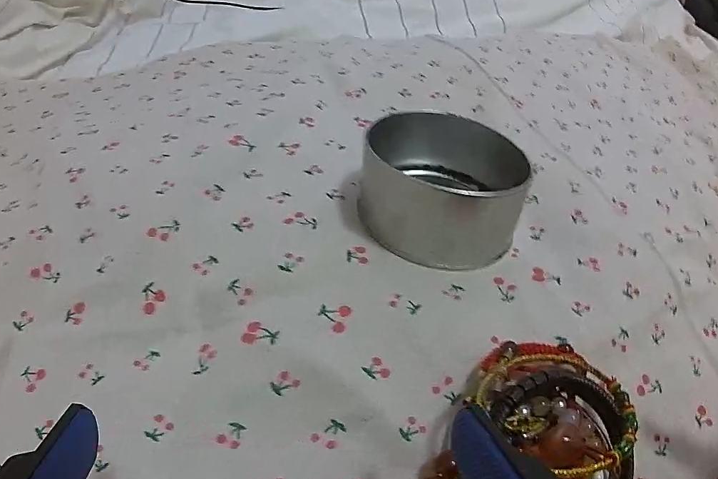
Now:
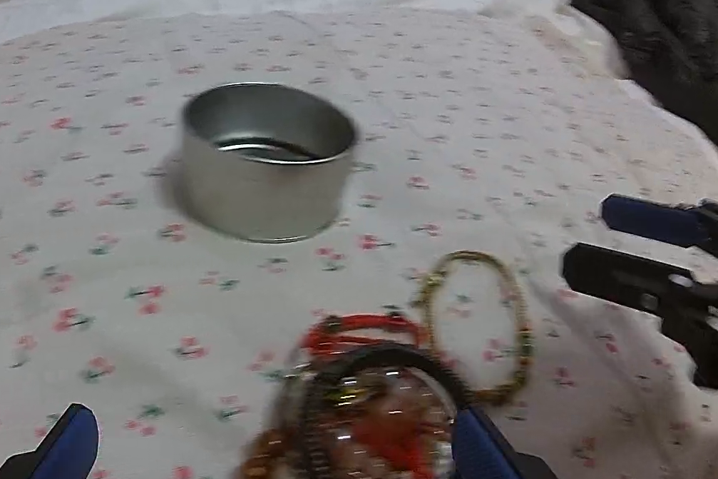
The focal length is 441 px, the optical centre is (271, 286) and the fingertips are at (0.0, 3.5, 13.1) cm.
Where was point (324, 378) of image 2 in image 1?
[501, 403]
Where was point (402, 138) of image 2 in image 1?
[562, 170]
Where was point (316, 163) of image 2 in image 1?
[495, 194]
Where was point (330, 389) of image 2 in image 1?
[507, 415]
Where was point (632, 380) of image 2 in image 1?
out of view
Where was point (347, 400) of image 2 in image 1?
[523, 428]
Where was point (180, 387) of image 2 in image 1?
[366, 405]
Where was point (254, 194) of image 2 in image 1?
[437, 222]
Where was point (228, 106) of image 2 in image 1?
[408, 133]
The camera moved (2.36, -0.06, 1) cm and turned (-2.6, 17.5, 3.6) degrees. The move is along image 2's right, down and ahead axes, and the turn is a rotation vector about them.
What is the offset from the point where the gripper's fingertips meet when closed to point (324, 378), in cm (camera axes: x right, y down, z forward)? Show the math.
Same point in image 1: (501, 403)
Lens distortion: too large to triangulate
Depth ≈ 15.1 cm
Right of the camera = (x - centre x) * depth / focal length = (324 - 271) * 15.1 / 441 = 1.8 cm
Down from the camera = (y - centre y) * depth / focal length = (378 - 286) * 15.1 / 441 = 3.2 cm
From the fingertips = (right, down, depth) - fingertips = (1.8, 3.2, 15.1) - (0.0, 3.5, 13.1) = (1.8, -0.3, 2.0) cm
Between the fingers? no
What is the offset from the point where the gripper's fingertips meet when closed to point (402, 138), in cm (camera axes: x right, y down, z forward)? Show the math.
Same point in image 1: (562, 170)
Lens distortion: too large to triangulate
Depth ≈ 30.7 cm
Right of the camera ≈ 9.8 cm
Down from the camera ≈ -11.1 cm
From the fingertips = (right, down, depth) - fingertips = (9.8, -11.1, 30.7) - (0.0, 3.5, 13.1) = (9.8, -14.6, 17.6) cm
Between the fingers? no
